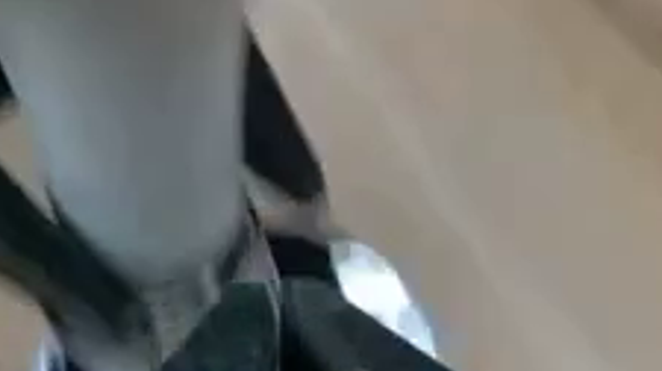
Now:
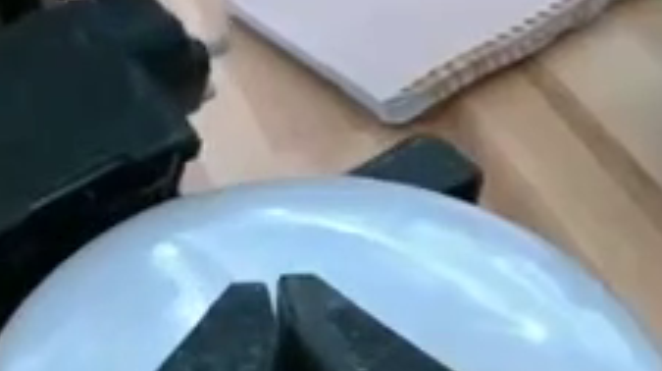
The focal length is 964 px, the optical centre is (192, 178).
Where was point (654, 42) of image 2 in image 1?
out of view
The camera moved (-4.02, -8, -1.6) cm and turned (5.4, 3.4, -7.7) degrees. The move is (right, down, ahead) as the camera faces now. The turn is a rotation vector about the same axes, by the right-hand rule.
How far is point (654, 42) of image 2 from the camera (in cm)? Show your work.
Match in image 1: out of view, so can't triangulate
Depth by eye ≈ 42.0 cm
